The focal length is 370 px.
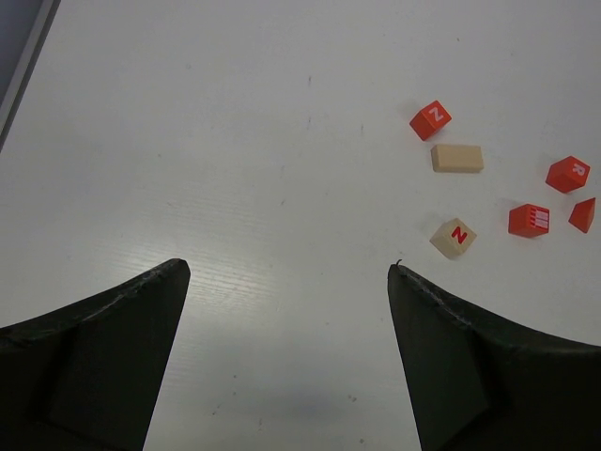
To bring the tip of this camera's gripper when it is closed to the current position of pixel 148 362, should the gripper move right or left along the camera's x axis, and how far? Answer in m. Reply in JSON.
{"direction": "left", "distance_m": 0.041}

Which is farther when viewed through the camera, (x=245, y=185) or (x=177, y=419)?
(x=245, y=185)

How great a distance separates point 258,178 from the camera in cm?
40.2

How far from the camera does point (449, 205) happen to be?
1.419 ft

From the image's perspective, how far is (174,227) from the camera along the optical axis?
37.5 cm

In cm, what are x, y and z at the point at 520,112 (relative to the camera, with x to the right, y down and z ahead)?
(29.2, -15.4, 48.3)

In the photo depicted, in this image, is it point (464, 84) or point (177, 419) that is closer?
point (177, 419)

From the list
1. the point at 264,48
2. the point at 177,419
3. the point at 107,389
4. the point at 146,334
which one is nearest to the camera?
the point at 107,389

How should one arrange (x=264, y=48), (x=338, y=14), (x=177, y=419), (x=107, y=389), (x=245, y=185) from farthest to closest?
(x=338, y=14) → (x=264, y=48) → (x=245, y=185) → (x=177, y=419) → (x=107, y=389)

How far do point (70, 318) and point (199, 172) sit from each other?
32.2 centimetres

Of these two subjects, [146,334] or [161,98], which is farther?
[161,98]

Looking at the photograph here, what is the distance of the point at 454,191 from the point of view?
0.438 m

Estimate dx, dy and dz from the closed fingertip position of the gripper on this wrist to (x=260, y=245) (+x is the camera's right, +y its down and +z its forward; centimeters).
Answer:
(-3.5, 0.1, 23.6)

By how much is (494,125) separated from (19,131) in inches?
21.56

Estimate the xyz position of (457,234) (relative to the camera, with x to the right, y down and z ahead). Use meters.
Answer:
(0.168, 0.006, 0.394)

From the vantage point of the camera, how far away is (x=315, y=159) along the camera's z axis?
418mm

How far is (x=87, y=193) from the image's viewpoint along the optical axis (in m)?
0.370

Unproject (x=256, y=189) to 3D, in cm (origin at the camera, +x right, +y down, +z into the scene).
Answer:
(-4.7, -4.3, 39.9)

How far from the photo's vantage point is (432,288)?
0.111 metres

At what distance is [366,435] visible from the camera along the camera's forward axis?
1.173ft

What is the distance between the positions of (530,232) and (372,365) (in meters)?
0.241

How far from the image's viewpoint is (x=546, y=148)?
1.561ft

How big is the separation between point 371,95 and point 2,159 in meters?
0.406

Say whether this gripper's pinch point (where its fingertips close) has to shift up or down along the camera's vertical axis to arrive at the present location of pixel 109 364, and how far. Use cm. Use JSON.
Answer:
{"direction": "down", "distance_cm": 1.7}

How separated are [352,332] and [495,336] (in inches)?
12.47

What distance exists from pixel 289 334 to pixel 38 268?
24.8 centimetres

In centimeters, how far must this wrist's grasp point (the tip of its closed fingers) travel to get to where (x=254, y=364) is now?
24.0
